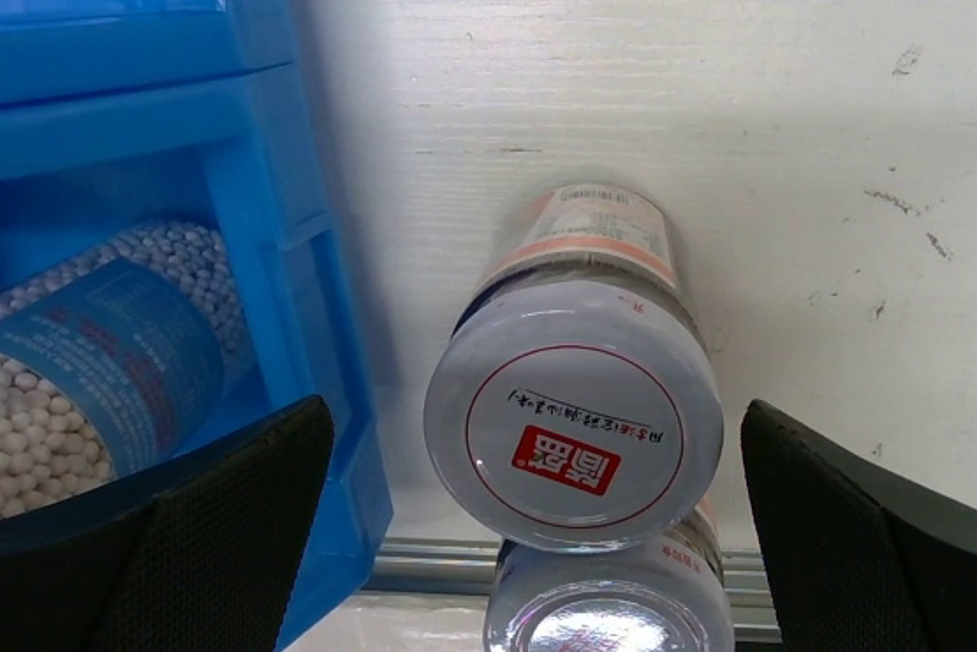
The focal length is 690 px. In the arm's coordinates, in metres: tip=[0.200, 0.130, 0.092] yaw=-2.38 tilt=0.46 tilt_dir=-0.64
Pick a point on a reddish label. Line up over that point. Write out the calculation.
Reddish label: at (550, 455)
Spot straight below the gripper: (534, 415)
Gap right in the image ≈ 0.005 m
Gap up in the image ≈ -0.003 m
Image right, in the arm's axes = (cos(yaw), sin(yaw)) = (cos(-2.38), sin(-2.38)) = (-0.724, -0.690)
Image up, in the arm's axes = (-sin(yaw), cos(yaw)) = (0.690, -0.724)
Move = gap right × image right + gap up × image up = 0.005 × (-0.724, -0.690) + (-0.003) × (0.690, -0.724) = (-0.006, -0.001) m
Goal = tip + move = (0.200, 0.130) + (-0.006, -0.001) = (0.194, 0.129) m
Length of the move = √((-0.006)² + (-0.001)²) = 0.006 m
Lined up before moving (within 0.02 m)? 0.006 < 0.02, so yes
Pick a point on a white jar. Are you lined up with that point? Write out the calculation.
White jar: at (572, 423)
Spot straight below the gripper: (534, 415)
Gap right in the image ≈ 0.010 m
Gap up in the image ≈ 0.004 m
Image right, in the arm's axes = (cos(yaw), sin(yaw)) = (cos(-2.38), sin(-2.38)) = (-0.724, -0.690)
Image up, in the arm's axes = (-sin(yaw), cos(yaw)) = (0.690, -0.724)
Move = gap right × image right + gap up × image up = 0.010 × (-0.724, -0.690) + 0.004 × (0.690, -0.724) = (-0.004, -0.010) m
Goal = tip + move = (0.200, 0.130) + (-0.004, -0.010) = (0.196, 0.120) m
Length of the move = √((-0.004)² + (-0.010)²) = 0.011 m
Lined up (within 0.02 m)? 0.011 < 0.02, so yes
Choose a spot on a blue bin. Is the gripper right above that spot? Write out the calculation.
Blue bin: at (217, 152)
Spot straight below the gripper: (534, 415)
Gap right in the image ≈ -0.075 m
Gap up in the image ≈ 0.051 m
Image right, in the arm's axes = (cos(yaw), sin(yaw)) = (cos(-2.38), sin(-2.38)) = (-0.724, -0.690)
Image up, in the arm's axes = (-sin(yaw), cos(yaw)) = (0.690, -0.724)
Move = gap right × image right + gap up × image up = -0.075 × (-0.724, -0.690) + 0.051 × (0.690, -0.724) = (0.089, 0.015) m
Goal = tip + move = (0.200, 0.130) + (0.089, 0.015) = (0.289, 0.145) m
Length of the move = √(0.089² + 0.015²) = 0.090 m
Lined up (within 0.02 m)? 0.090 ≥ 0.02, so no
